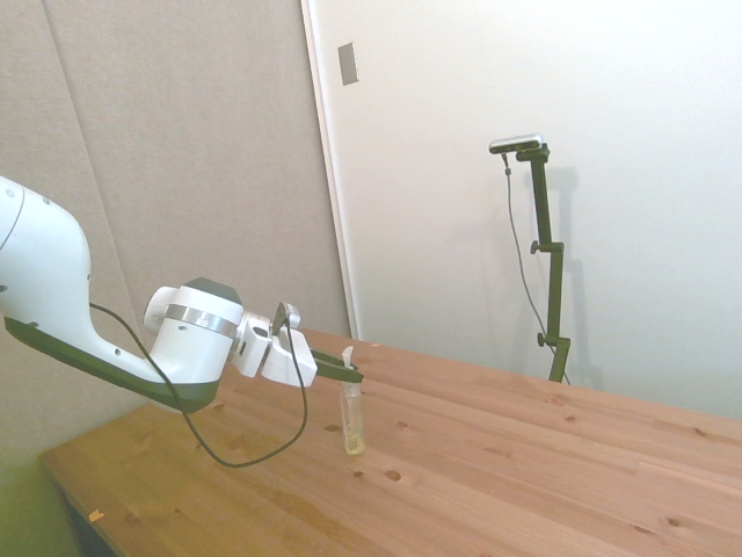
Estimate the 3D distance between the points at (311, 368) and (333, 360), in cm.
12.5
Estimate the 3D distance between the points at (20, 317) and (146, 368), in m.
0.143
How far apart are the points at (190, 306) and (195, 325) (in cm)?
2.5
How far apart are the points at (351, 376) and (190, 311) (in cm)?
29.6
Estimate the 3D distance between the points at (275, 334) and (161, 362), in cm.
19.4
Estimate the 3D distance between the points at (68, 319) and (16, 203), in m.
0.123
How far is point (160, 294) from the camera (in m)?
0.676
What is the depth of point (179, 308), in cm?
60.4
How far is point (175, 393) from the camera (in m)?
0.570
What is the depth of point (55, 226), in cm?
44.9
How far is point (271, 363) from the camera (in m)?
0.667
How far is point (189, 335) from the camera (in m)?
0.591
